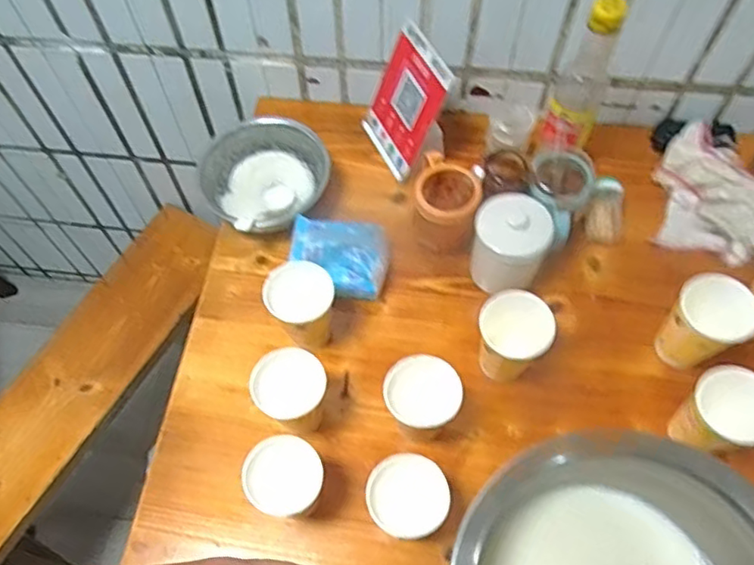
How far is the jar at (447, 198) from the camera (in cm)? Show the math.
Opposite edges: (443, 157), (443, 253)
Real span ≈ 12.6 cm
Span in pixels = 253 − 157 = 96 px
Focal length ≈ 600 px
Distance from the camera = focal length × real span ÷ span in pixels = 600 × 12.6 ÷ 96 = 78.8 cm
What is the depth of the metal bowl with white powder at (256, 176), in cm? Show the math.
Opposite edges: (197, 173), (331, 173)
Real span ≈ 18.6 cm
Span in pixels = 331 − 197 = 134 px
Distance from the camera = focal length × real span ÷ span in pixels = 600 × 18.6 ÷ 134 = 83.3 cm
